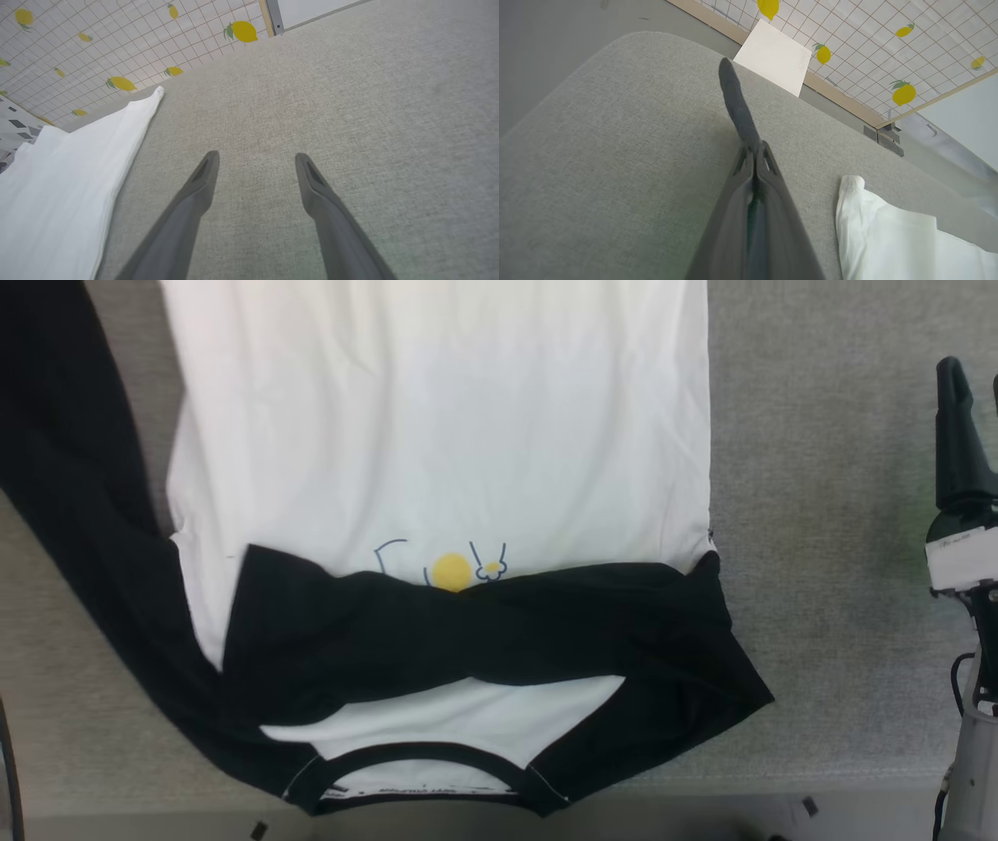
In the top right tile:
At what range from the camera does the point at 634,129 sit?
181mm

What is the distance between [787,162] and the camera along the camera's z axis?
21.4cm

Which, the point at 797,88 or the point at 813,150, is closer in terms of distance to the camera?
the point at 813,150

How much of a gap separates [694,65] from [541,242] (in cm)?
21.5

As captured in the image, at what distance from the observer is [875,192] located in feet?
0.78

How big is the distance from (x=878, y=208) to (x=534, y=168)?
0.34 m

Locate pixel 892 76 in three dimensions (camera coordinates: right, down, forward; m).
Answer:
(0.512, -0.198, 0.656)

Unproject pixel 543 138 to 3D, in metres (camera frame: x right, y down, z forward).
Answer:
(-0.175, 0.005, 0.157)

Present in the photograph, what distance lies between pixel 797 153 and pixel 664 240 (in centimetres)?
15.8

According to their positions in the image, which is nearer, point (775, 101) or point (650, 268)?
point (650, 268)

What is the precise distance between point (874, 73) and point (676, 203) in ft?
2.54

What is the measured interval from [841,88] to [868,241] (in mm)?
698

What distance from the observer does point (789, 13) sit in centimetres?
61.9

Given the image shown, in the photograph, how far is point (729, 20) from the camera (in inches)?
27.86

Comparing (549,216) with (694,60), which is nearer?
(549,216)

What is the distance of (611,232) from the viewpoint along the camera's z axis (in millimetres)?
143

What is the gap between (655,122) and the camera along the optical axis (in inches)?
7.49

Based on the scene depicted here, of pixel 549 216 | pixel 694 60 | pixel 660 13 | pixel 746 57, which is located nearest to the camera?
pixel 549 216

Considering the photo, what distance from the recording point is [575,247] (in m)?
0.13

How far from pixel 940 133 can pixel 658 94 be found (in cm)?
136.4

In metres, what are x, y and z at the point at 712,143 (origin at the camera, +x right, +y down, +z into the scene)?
(-0.035, 0.011, 0.197)

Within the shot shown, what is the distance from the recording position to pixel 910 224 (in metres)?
0.22

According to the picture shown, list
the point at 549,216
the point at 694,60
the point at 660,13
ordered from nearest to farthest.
the point at 549,216
the point at 694,60
the point at 660,13
